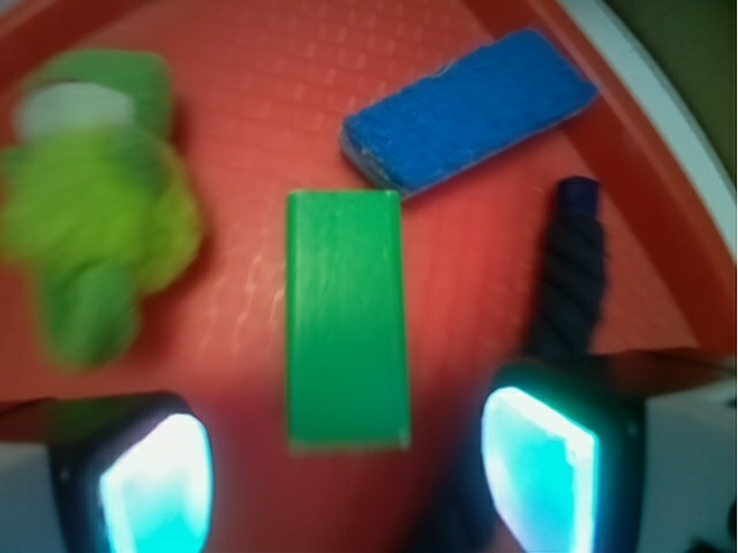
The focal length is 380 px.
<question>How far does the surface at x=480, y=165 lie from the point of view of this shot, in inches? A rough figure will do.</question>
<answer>Around 5 in.</answer>
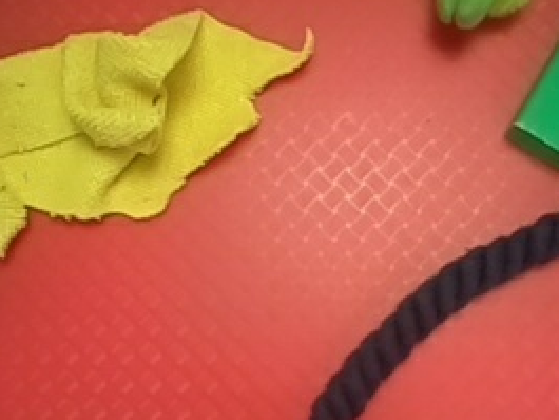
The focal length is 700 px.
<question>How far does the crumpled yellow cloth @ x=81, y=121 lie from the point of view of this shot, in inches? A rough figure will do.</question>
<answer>Around 11 in.</answer>
